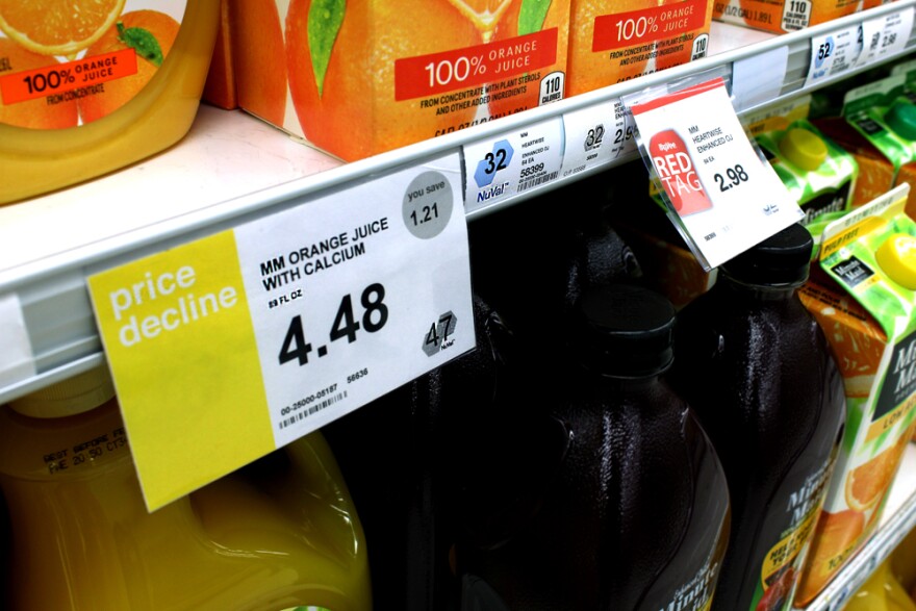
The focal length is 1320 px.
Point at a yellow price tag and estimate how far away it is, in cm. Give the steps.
Position in the image: (184, 364)
Edges: (170, 250), (199, 485)
Apparent size = √((199 - 170)² + (485 - 250)²) = 237 px
True size ≈ 7.8 cm
Depth = focal length · true size / apparent size = 1320 · 7.8 / 237 = 43.4 cm
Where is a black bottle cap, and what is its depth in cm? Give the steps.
Position in the image: (624, 331)
Edges: (574, 316), (672, 344)
Apparent size = √((672 - 574)² + (344 - 316)²) = 102 px
True size ≈ 4.3 cm
Depth = focal length · true size / apparent size = 1320 · 4.3 / 102 = 55.6 cm
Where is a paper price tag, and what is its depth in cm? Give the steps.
Position in the image: (285, 323)
Edges: (123, 410), (463, 226)
Apparent size = √((463 - 123)² + (410 - 226)²) = 387 px
True size ≈ 13.3 cm
Depth = focal length · true size / apparent size = 1320 · 13.3 / 387 = 45.4 cm
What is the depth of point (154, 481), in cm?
43.9
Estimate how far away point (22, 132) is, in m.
0.454
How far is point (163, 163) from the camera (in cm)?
49.1
